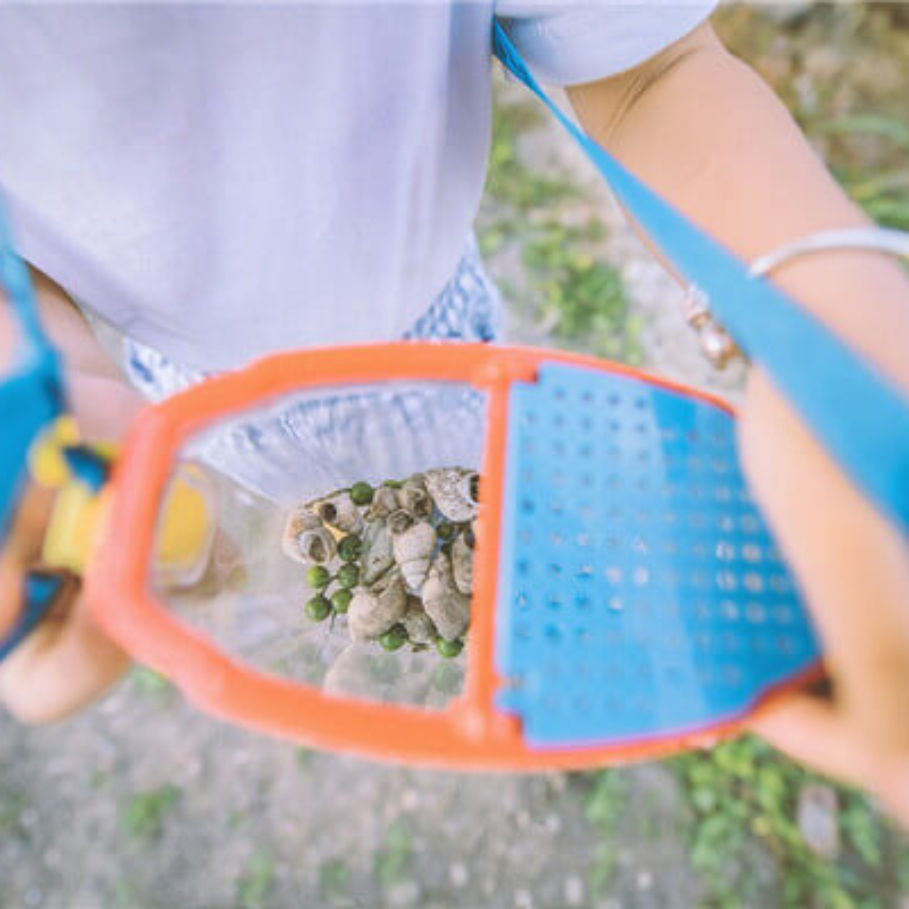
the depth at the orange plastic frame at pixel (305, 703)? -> roughly 18.1 centimetres
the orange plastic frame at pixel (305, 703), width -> roughly 8.9 centimetres
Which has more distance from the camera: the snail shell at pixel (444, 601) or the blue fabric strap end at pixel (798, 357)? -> the snail shell
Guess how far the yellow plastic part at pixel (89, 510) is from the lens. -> roughly 18.5 centimetres
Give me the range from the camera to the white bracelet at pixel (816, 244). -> roughly 18.0 centimetres
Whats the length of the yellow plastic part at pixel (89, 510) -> roughly 4.5 centimetres
